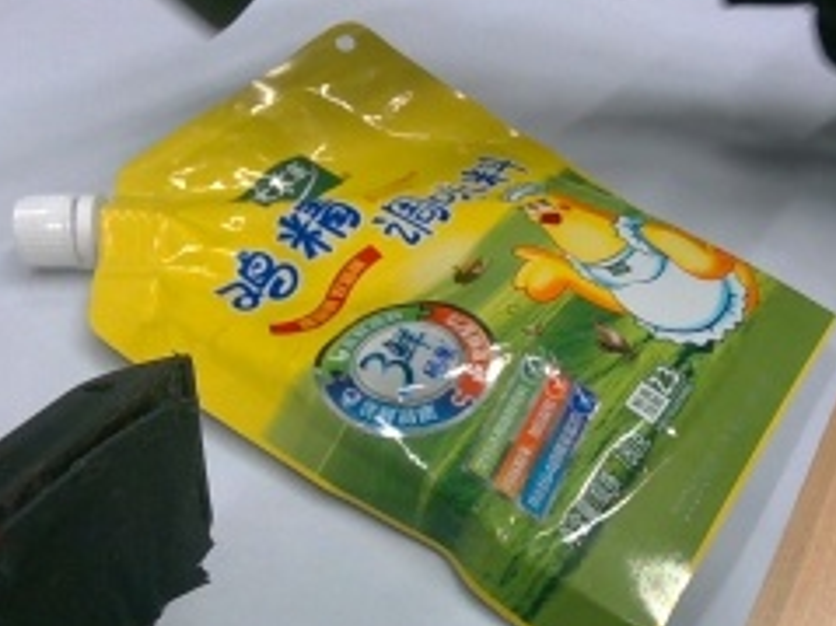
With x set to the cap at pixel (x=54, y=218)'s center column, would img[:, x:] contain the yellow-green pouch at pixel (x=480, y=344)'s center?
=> Yes.
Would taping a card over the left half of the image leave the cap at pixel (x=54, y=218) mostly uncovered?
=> No.
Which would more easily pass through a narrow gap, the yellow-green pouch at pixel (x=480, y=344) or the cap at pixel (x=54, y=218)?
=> The cap.
